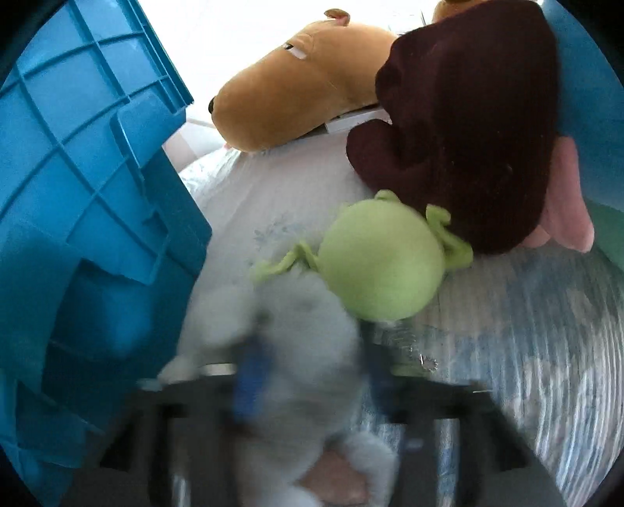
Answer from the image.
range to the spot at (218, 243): 11 in.
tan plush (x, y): (296, 86)
